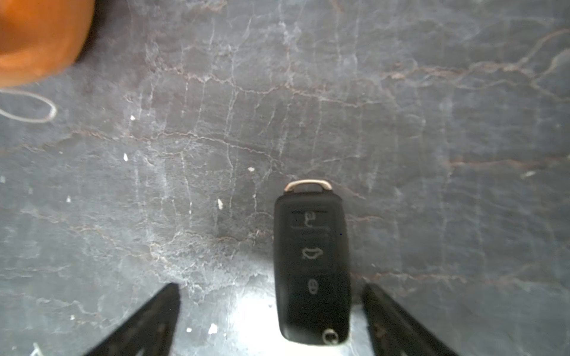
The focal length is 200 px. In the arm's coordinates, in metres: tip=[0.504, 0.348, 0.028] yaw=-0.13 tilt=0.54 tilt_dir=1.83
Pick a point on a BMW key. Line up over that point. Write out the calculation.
BMW key: at (313, 271)
Spot straight below the gripper: (275, 291)
Offset right in the picture ≈ 0.018 m
Offset up in the picture ≈ 0.014 m
Picture right, in the arm's axes = (cos(yaw), sin(yaw)) = (cos(-0.13), sin(-0.13)) = (0.992, -0.130)
Picture up, in the arm's axes = (-sin(yaw), cos(yaw)) = (0.130, 0.992)
Move = offset right · picture right + offset up · picture up = 0.018 · (0.992, -0.130) + 0.014 · (0.130, 0.992) = (0.020, 0.012) m
Target = tip + move = (0.504, 0.348) + (0.020, 0.012) = (0.524, 0.360) m
Length of the move = √(0.020² + 0.012²) = 0.023 m
Lined up already (within 0.02 m)? 0.023 ≥ 0.02, so no
